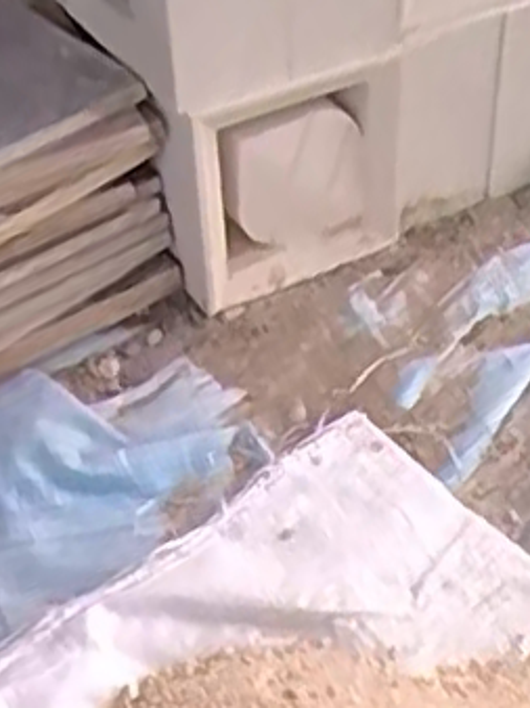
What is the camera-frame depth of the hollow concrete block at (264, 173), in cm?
103.2
